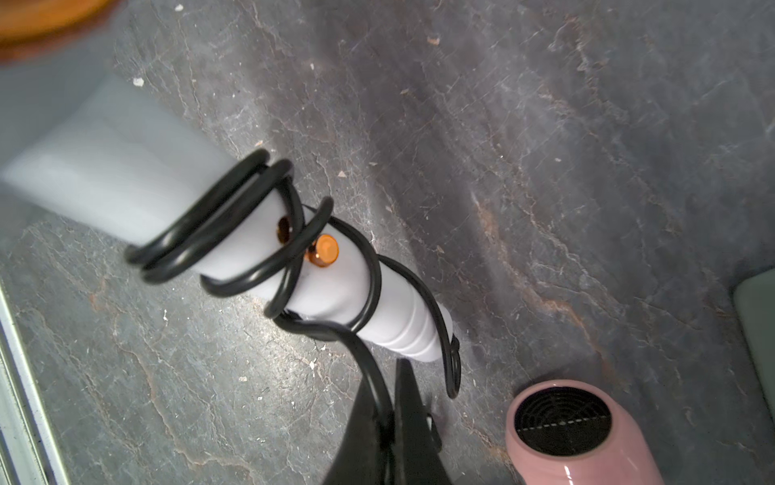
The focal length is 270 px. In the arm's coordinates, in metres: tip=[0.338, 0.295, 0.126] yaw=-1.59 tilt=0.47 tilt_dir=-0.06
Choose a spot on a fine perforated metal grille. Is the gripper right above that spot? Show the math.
Fine perforated metal grille: at (563, 416)
Going straight down, the gripper lands at: (380, 308)
Gap right in the image ≈ 0.114 m
Gap up in the image ≈ -0.054 m
Image right, in the arm's axes = (cos(yaw), sin(yaw)) = (cos(-1.59), sin(-1.59)) = (-0.019, -1.000)
Image up, in the arm's axes = (-sin(yaw), cos(yaw)) = (1.000, -0.019)
Move = gap right · image right + gap up · image up = 0.114 · (-0.019, -1.000) + (-0.054) · (1.000, -0.019) = (-0.056, -0.113) m
Target = tip + move = (0.338, 0.295) + (-0.056, -0.113) = (0.282, 0.182) m
Distance to move = √((-0.056)² + (-0.113)²) = 0.126 m
Lined up (within 0.02 m)? 0.126 ≥ 0.02, so no
